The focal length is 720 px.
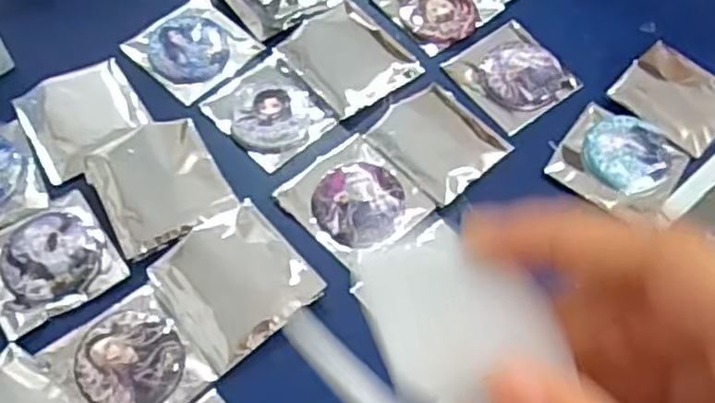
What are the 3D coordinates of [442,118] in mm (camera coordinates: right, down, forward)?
(76, -73, 638)

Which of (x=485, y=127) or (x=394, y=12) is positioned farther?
(x=394, y=12)

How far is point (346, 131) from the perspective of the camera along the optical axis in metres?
0.626

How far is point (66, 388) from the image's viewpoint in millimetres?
492

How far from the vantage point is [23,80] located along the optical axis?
2.141 ft

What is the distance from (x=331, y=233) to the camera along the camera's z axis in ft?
1.872

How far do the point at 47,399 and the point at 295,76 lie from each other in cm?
33.9

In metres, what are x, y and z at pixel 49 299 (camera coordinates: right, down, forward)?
(-0.229, 0.073, 0.534)

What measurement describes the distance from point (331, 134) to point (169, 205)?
151 mm

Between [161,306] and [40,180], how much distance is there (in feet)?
0.530

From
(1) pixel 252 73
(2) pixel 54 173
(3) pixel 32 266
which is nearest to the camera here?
(3) pixel 32 266

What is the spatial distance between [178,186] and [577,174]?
33.1cm

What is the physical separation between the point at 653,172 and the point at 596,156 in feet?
0.161

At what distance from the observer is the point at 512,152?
24.72 inches

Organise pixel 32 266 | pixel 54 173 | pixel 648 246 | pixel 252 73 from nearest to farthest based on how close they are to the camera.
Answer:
pixel 648 246, pixel 32 266, pixel 54 173, pixel 252 73

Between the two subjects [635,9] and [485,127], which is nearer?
[485,127]

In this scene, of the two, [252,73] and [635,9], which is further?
[635,9]

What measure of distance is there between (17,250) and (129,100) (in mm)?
165

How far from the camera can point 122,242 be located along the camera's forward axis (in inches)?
21.78

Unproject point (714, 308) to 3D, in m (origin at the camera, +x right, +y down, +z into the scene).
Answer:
(0.069, 0.021, 0.140)

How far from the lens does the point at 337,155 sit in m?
0.609

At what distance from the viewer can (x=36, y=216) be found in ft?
1.866

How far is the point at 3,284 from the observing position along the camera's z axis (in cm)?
54.5
